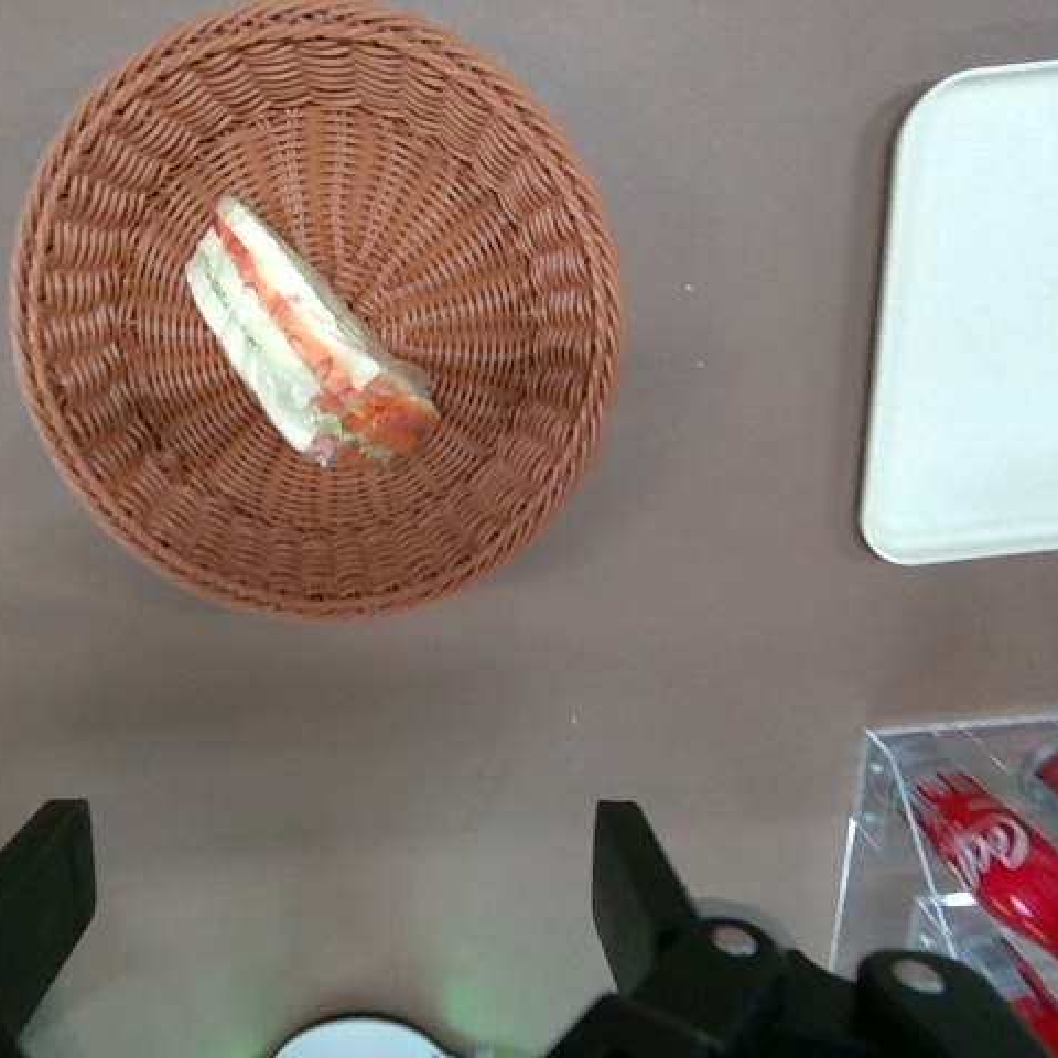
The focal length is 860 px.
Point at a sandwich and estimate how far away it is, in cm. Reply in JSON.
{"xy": [309, 331], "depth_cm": 36.0}
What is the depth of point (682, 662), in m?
0.545
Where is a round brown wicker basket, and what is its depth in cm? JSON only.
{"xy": [111, 472], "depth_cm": 44.3}
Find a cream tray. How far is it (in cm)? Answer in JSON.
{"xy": [1003, 289], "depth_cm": 46.5}
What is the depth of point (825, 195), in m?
0.447
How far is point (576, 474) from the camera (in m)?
0.436
